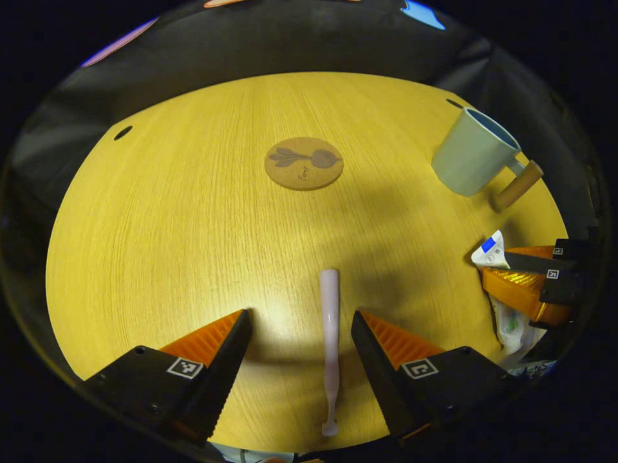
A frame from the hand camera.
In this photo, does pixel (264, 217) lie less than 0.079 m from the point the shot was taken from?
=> No.
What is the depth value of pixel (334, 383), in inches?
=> 5.0 in or so.
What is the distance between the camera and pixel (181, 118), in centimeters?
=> Close to 27.4 cm.
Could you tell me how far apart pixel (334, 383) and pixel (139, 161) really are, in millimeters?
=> It's about 425 mm.
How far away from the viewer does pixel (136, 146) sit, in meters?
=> Pixel (136, 146) sits about 0.251 m away.
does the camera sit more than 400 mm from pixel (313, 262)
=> No.
